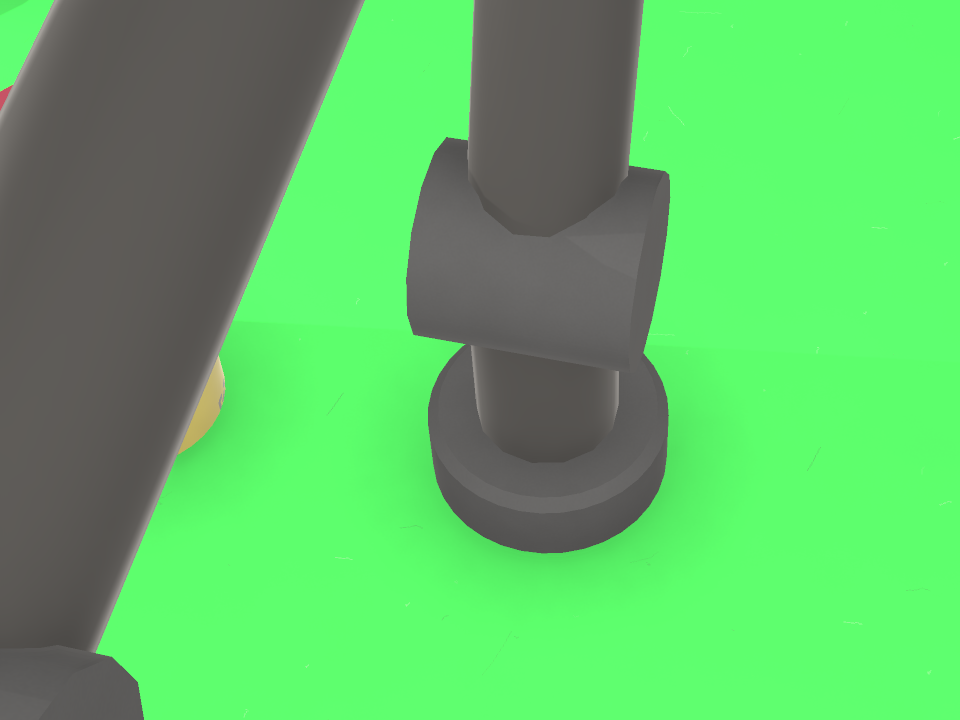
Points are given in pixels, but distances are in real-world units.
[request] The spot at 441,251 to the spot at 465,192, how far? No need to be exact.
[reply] ~20 mm.
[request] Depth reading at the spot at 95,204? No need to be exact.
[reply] ~306 mm.
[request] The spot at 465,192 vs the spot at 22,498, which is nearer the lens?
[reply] The spot at 22,498.
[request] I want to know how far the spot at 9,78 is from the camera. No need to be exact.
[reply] ~846 mm.
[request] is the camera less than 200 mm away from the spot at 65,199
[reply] No.
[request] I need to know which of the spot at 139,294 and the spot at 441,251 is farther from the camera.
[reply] The spot at 441,251.
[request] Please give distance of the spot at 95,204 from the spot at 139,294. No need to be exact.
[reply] ~16 mm.
